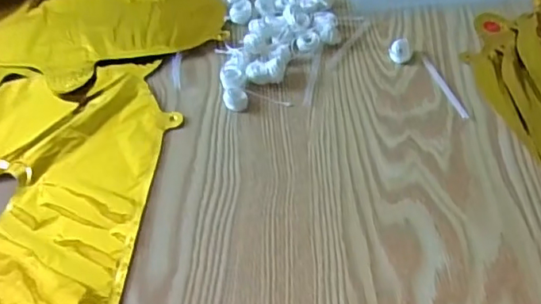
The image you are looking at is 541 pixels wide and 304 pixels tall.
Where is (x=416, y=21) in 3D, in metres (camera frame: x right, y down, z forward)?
(0.145, -0.129, 0.530)

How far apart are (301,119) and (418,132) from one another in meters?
0.10

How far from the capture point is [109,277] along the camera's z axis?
34.9 centimetres

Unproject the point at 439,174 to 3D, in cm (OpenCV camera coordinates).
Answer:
(12.7, 1.7, 40.4)

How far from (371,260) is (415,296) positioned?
35 millimetres

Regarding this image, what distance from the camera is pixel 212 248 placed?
0.37 meters

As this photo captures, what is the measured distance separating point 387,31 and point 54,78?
31.2 cm

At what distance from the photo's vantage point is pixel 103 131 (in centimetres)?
43.4

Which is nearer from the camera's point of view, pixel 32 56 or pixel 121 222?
pixel 121 222

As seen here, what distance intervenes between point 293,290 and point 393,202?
10.0cm

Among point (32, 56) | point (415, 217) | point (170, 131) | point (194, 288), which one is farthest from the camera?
point (32, 56)

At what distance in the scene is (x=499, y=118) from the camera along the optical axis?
1.461 ft

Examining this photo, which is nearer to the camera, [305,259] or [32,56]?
[305,259]

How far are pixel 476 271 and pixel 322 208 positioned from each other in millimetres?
110

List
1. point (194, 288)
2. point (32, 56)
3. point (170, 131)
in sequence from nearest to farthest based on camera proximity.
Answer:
point (194, 288) < point (170, 131) < point (32, 56)

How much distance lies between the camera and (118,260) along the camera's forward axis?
14.06 inches

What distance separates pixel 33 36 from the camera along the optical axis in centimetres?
50.8

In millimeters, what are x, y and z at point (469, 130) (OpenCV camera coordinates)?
(161, -18, 435)

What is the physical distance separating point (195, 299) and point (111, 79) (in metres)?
0.23

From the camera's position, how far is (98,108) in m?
0.45

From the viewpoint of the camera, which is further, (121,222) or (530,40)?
(530,40)

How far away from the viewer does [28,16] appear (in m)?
0.53

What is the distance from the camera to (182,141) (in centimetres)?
43.0
